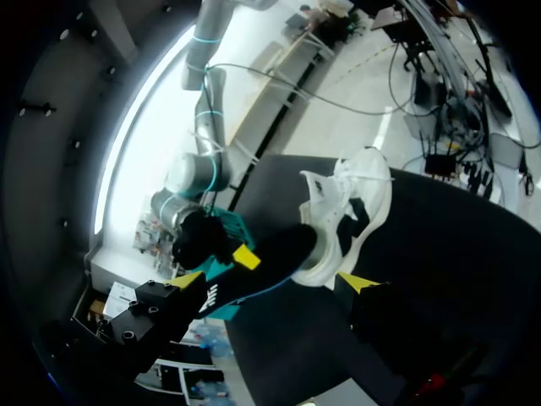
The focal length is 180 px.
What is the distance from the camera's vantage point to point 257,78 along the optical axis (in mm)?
2691

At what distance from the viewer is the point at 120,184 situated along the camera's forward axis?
2367 millimetres

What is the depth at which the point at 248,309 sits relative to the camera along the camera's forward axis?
0.510 meters

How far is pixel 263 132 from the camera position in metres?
3.166

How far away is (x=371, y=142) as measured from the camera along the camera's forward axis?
1.269m

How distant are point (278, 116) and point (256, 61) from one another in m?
1.252

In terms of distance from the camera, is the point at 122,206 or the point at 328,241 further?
the point at 122,206

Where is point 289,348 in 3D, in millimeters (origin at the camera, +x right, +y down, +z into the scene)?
(42, 326, 316)

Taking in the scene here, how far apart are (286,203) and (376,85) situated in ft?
6.248

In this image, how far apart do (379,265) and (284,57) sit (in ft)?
10.682

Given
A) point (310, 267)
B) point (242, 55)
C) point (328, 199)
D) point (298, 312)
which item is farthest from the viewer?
point (242, 55)

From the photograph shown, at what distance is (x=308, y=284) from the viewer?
0.276 metres

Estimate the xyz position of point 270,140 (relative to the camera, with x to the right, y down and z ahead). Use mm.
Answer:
(-22, -1280, 3271)

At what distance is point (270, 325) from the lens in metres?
0.401

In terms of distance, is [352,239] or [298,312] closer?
[352,239]

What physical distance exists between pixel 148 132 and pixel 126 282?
8.987 ft

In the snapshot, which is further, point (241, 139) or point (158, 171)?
point (241, 139)

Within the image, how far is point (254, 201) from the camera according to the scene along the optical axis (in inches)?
31.12

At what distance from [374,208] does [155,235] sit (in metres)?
3.603

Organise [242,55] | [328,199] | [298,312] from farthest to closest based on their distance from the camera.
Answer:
1. [242,55]
2. [298,312]
3. [328,199]

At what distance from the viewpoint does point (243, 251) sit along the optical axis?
0.903ft

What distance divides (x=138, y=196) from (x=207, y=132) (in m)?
3.082

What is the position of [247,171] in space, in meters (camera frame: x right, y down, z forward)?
(-0.447, -0.675, 3.269)
